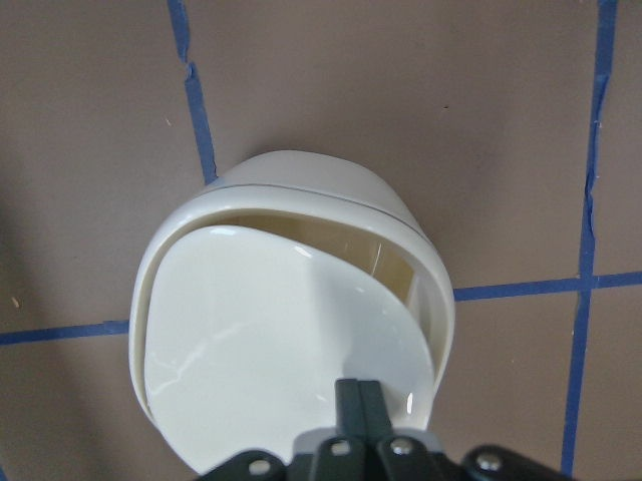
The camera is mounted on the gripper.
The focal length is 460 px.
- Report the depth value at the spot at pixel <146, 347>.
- The spot at pixel <146, 347> sits about 179 mm away.
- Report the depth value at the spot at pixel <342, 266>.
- The spot at pixel <342, 266> sits about 152 mm away.
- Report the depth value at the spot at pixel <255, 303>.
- The spot at pixel <255, 303> sits about 161 mm away.
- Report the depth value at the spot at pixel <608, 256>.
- The spot at pixel <608, 256> sits about 311 mm away.
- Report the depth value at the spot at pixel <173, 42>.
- The spot at pixel <173, 42> sits about 271 mm away.
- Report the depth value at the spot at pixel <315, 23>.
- The spot at pixel <315, 23> sits about 266 mm away.
